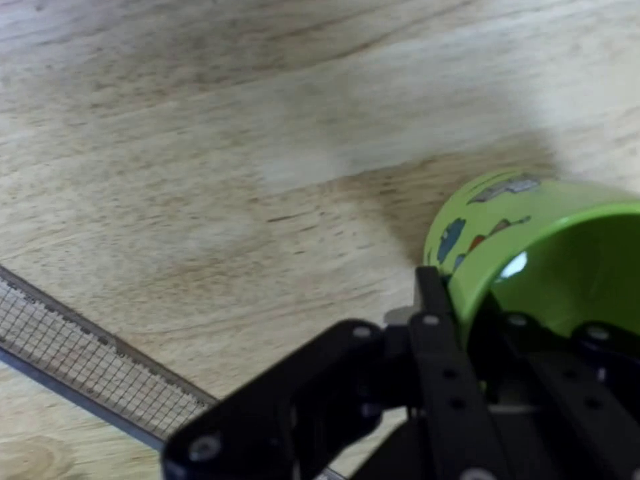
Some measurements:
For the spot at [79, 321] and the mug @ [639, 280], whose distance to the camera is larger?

The spot at [79, 321].

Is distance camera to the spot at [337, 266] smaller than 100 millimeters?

No.

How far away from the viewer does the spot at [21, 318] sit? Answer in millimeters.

260 millimeters.

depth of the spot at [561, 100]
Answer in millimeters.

205 millimeters.

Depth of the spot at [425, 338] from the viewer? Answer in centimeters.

11.7 centimeters.

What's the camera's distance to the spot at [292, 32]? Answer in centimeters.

20.5 centimeters.

